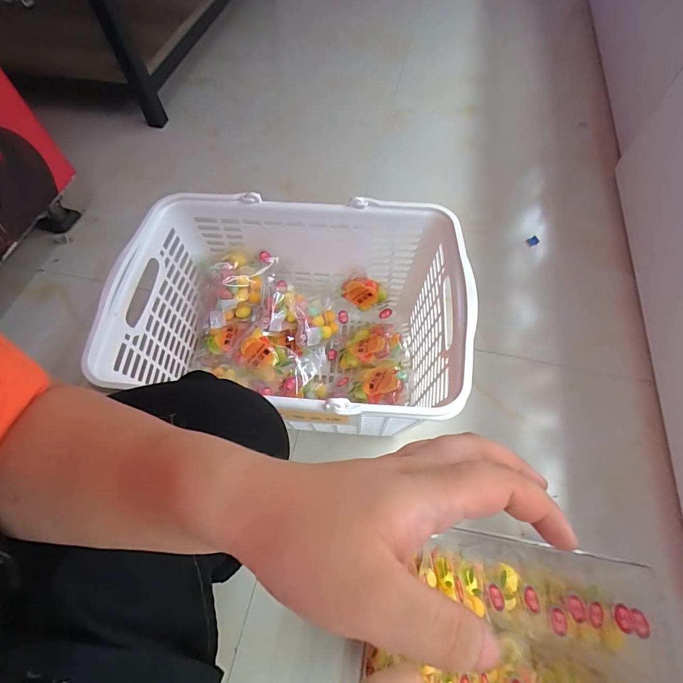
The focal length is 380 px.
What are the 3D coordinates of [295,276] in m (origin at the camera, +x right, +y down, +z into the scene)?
(-0.078, -0.111, 0.650)

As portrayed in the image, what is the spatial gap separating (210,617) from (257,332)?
391mm

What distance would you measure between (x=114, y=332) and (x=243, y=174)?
2.526 feet

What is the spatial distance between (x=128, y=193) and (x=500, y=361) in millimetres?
1137

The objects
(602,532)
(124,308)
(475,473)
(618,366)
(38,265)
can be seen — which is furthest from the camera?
(38,265)

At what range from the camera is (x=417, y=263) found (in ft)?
1.955

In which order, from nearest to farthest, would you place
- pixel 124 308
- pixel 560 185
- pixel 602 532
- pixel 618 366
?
pixel 124 308 < pixel 602 532 < pixel 618 366 < pixel 560 185

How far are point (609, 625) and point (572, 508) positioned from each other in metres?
0.174

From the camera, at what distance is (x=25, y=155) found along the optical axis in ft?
2.246

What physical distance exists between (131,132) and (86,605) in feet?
3.949

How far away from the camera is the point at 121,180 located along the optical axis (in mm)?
1133

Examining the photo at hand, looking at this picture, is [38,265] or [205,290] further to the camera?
[38,265]

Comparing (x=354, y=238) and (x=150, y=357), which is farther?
(x=354, y=238)

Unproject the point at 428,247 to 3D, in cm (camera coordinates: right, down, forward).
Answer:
(13.0, -14.0, 56.6)

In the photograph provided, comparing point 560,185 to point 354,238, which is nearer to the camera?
point 354,238

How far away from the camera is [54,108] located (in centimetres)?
106.8

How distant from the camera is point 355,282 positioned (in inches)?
24.75

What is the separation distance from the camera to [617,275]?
0.727 m

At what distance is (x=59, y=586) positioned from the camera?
23.9cm

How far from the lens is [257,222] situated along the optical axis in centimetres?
56.8

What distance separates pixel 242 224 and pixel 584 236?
69.0 centimetres

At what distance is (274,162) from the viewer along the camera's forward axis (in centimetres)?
107.4

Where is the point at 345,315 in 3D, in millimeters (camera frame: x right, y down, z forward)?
(8, -46, 670)
